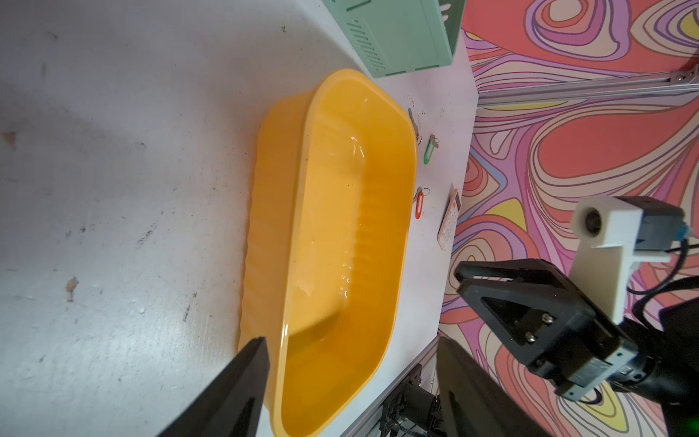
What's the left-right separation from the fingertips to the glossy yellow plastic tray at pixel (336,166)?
1.4 centimetres left
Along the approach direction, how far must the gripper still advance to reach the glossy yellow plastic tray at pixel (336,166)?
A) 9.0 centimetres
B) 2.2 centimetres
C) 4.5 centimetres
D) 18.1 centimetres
D
